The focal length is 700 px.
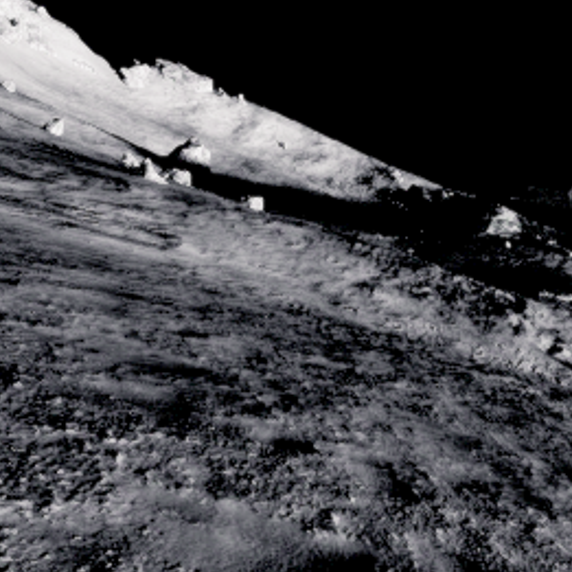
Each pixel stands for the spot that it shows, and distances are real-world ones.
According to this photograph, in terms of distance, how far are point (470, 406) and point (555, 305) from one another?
26744mm

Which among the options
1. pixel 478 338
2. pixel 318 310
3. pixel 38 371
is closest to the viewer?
pixel 38 371

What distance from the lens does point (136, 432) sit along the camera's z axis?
5.66 metres

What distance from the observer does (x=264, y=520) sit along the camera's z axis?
4.87 metres

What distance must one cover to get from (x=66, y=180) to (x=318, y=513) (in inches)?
986

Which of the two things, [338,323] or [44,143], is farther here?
[44,143]

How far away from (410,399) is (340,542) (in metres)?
6.69

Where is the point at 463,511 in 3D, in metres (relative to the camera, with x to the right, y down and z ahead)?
(1.61, 1.99, 6.64)

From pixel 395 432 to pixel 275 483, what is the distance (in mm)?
3510

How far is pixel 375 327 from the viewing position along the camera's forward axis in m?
21.4

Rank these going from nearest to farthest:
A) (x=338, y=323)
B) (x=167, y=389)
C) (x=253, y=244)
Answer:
(x=167, y=389), (x=338, y=323), (x=253, y=244)

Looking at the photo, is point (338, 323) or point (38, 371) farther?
point (338, 323)

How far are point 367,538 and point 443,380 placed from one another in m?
9.90

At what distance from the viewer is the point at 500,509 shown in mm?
7149

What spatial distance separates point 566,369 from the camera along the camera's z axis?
25885 millimetres

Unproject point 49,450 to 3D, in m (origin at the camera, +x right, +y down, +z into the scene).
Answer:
(-1.54, 1.04, 4.76)

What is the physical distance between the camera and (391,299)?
88.3 ft

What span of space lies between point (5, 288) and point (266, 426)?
4242mm

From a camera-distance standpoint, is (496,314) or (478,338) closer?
(478,338)

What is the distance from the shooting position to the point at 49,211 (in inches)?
824

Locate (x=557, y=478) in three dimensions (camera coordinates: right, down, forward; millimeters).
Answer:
(3518, 2430, 9431)

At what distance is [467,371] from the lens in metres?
18.1

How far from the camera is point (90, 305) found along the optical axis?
9.99 m
